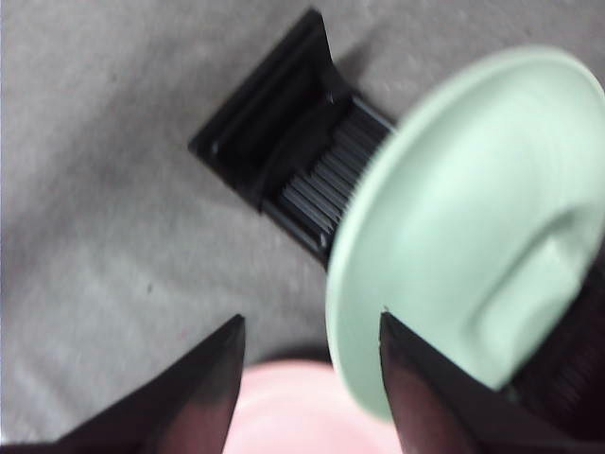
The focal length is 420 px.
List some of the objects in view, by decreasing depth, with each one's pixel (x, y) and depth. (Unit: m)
pink plate: [292, 407], 0.288 m
light green plate: [478, 222], 0.239 m

